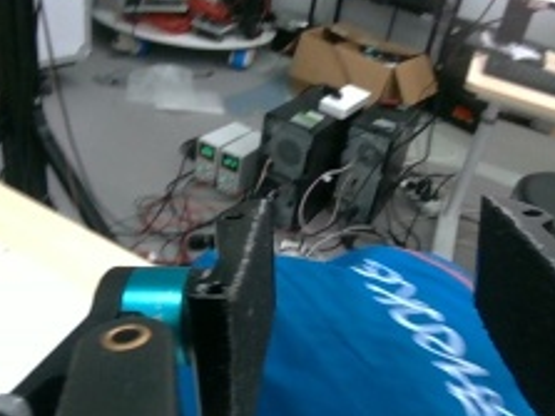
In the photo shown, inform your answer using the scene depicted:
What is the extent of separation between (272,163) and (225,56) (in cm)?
161.6

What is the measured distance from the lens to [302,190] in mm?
1663

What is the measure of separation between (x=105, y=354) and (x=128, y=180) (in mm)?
1885

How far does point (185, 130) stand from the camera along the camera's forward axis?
7.381ft

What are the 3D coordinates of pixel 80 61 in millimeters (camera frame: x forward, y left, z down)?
(2646, 922, -692)

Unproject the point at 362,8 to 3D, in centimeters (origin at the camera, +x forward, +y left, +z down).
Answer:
(316.2, -49.9, -116.5)

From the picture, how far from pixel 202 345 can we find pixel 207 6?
3020mm

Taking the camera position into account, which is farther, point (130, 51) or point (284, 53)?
point (284, 53)

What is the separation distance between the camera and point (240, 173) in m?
1.787

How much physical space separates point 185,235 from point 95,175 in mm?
432

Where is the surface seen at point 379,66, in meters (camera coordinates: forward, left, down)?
(2.466, -0.470, -0.650)

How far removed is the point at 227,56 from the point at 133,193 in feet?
4.921

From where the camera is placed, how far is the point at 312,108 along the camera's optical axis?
1666mm

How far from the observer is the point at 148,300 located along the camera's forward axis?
3.10 inches

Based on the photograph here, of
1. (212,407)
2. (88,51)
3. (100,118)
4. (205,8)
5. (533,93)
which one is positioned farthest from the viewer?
(205,8)

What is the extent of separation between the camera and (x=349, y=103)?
66.58 inches

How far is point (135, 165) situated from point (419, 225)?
1032mm

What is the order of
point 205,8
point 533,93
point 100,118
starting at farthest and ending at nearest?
point 205,8 > point 100,118 > point 533,93

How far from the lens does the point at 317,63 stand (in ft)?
8.727

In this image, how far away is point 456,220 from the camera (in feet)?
5.990

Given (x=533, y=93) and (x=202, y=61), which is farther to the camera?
(x=202, y=61)

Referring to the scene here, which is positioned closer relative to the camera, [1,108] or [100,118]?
[1,108]

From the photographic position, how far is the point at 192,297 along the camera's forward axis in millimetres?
74
